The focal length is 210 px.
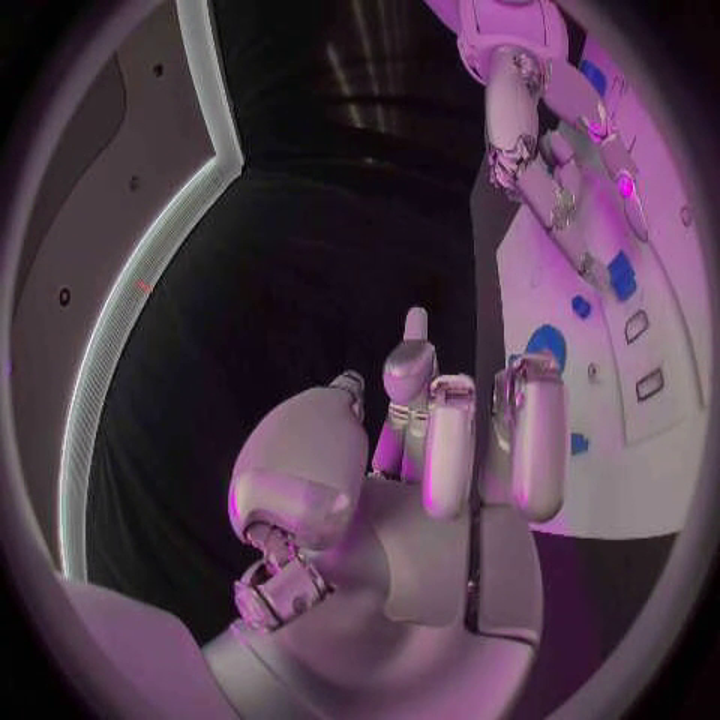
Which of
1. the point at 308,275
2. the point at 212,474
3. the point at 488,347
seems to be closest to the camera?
the point at 488,347

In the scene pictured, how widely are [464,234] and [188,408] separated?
1482 mm

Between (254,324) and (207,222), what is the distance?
888 mm

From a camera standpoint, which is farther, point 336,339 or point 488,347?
point 336,339

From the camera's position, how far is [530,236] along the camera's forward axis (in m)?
0.217

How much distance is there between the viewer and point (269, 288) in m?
0.830

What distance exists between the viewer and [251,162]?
45.89 inches

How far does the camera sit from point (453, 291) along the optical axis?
829 mm

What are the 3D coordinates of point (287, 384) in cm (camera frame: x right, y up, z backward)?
(-27.5, -7.3, -70.5)

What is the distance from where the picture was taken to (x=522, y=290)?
0.782 feet

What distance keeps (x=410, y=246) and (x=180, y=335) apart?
118.8cm

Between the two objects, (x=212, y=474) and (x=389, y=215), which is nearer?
(x=212, y=474)

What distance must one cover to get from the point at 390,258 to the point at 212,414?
92.4 centimetres

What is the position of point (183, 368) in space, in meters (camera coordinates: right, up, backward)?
(-0.811, -0.031, -0.705)

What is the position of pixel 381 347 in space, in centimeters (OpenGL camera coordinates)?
(7.1, 3.8, -75.8)

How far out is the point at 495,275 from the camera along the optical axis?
0.342 metres

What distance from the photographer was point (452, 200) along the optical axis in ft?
3.241

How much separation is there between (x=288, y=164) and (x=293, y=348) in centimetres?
115.6

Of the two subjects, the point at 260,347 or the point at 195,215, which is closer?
the point at 260,347

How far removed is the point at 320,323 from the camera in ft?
2.565

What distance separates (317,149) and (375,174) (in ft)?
1.373

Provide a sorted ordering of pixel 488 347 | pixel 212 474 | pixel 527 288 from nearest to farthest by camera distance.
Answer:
pixel 527 288, pixel 488 347, pixel 212 474

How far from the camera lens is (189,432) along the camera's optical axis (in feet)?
2.013
